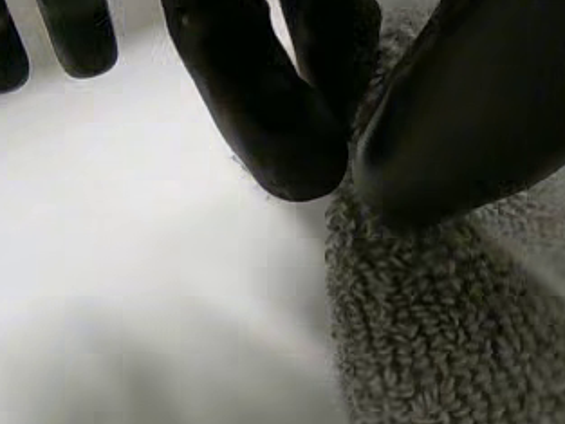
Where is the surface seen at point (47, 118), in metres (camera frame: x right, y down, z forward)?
(-0.169, -0.067, 0.522)

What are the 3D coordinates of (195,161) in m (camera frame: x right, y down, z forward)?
(-0.044, -0.025, 0.369)

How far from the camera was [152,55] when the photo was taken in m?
0.613

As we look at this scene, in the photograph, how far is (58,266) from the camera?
305 millimetres

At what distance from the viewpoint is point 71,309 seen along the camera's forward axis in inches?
10.65

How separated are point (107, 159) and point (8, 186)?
0.060 meters

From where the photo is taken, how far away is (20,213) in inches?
14.51

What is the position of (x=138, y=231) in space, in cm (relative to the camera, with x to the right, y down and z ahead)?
(-6.4, 0.9, 31.4)

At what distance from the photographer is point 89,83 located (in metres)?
0.587

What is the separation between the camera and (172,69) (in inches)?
21.68

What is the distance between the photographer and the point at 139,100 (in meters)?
0.501

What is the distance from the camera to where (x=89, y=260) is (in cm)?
30.2

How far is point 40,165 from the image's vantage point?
1.405 feet
